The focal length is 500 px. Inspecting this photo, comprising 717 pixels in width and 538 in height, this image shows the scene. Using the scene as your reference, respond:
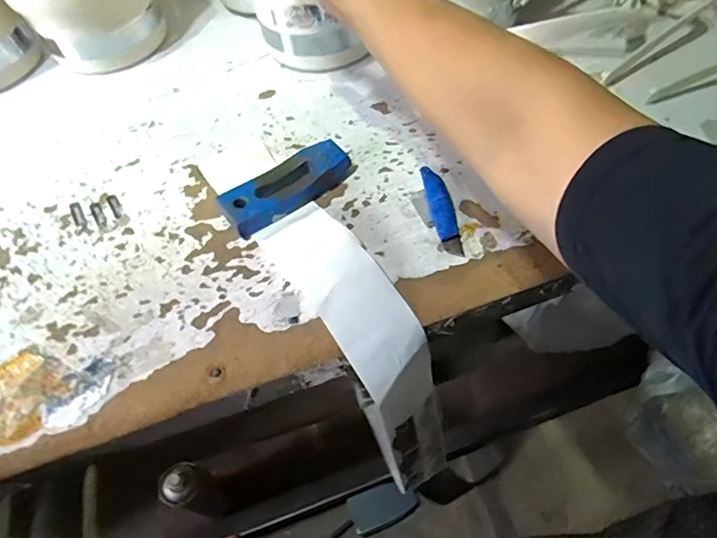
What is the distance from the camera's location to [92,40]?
68.0 cm

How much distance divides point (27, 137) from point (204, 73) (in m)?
0.222

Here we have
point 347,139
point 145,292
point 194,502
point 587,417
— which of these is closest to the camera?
point 145,292

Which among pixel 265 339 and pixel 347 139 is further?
pixel 347 139

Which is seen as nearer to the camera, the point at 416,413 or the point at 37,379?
the point at 37,379

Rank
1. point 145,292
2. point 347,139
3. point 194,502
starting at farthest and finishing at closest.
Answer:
point 194,502
point 347,139
point 145,292

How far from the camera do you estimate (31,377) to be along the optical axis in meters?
0.451

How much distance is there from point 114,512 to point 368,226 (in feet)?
2.845

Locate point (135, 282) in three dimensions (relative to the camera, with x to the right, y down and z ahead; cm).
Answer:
(-21.2, 1.3, 50.0)

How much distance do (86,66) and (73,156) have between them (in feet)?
0.557

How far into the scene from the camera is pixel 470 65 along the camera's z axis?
0.311 meters

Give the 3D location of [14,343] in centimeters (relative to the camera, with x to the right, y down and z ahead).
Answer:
(-30.5, 6.6, 47.4)

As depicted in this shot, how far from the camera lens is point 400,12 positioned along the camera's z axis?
354mm

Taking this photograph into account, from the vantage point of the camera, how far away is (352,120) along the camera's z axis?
1.942 ft

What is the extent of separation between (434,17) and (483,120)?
0.289 feet

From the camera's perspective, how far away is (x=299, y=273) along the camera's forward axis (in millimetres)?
475

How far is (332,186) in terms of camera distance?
53.1 cm

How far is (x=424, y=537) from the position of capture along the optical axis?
0.815 metres

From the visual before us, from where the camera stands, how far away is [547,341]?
731mm

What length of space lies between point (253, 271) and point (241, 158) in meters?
0.154

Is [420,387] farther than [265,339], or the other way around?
[420,387]

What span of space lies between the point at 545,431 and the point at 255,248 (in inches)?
25.45

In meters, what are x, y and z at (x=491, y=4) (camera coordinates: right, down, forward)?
(0.159, -0.315, 0.588)
